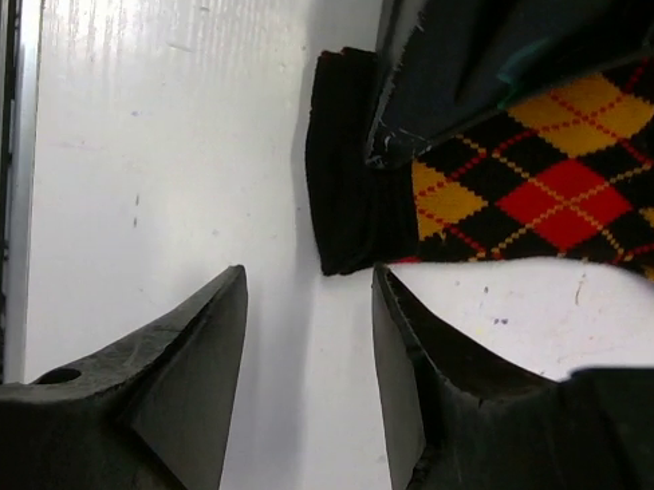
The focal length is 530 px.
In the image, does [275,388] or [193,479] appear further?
[275,388]

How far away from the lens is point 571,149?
0.202 metres

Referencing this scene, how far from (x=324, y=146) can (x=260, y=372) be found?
89 mm

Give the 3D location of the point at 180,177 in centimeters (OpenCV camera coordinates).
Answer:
(-5.1, -2.4, 18.2)

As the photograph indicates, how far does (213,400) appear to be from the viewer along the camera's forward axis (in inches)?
4.45

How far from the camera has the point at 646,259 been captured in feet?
0.735

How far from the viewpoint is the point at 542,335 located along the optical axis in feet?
0.742

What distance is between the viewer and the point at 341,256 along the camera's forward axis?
18.8cm

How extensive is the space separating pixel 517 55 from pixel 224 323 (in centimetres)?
10.9

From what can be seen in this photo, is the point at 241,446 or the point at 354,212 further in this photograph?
the point at 241,446

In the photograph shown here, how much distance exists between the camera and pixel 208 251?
7.44 inches

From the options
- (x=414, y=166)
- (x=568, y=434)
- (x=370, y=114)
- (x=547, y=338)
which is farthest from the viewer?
(x=547, y=338)

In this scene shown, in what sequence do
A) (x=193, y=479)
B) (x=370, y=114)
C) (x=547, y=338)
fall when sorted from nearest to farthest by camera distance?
(x=193, y=479), (x=370, y=114), (x=547, y=338)

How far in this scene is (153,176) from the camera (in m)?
0.180

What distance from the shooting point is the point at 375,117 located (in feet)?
0.536

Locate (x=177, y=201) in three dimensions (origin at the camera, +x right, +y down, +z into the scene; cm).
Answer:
(-5.2, -1.5, 18.3)

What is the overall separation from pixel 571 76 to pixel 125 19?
140 millimetres

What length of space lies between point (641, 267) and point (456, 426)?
8.38 inches

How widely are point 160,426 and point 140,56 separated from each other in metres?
0.134

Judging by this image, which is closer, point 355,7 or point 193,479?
point 193,479

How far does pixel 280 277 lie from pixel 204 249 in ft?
0.097

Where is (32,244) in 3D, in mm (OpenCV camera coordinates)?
(-99, 0, 176)

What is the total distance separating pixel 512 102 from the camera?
0.158 m
